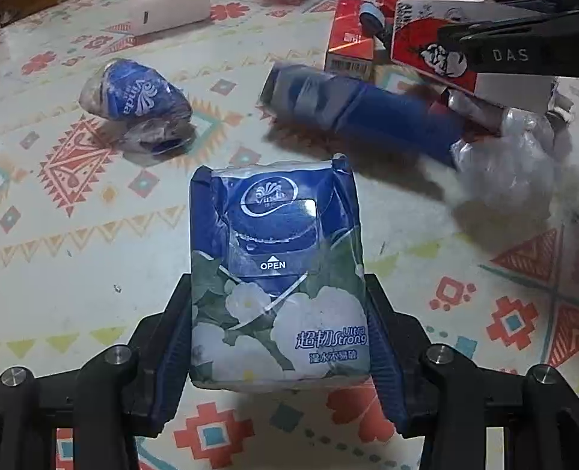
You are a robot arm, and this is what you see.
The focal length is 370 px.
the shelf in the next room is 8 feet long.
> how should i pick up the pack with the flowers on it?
grip it lightly by its sides so the soft plastic doesn't get crushed.
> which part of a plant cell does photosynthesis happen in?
the chloroplast
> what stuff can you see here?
flowery blue pack, blue wrappers, clear plastic, red and white items, black gripper, patterned surface
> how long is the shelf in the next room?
the shelf in the next room is 8 feet long.
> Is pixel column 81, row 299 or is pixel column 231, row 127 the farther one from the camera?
pixel column 231, row 127
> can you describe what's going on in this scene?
a black gripper has its jaws around a small blue pack with white flowers on it. it's over a pale surface with a colorful geometric pattern, and there are blue wrappers, clear crumpled plastic and some red and white items further back.
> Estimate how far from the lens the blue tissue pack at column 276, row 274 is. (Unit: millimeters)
104
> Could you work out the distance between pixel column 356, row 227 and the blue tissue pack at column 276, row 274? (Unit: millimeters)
28
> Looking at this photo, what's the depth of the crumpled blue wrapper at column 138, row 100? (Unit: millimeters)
235
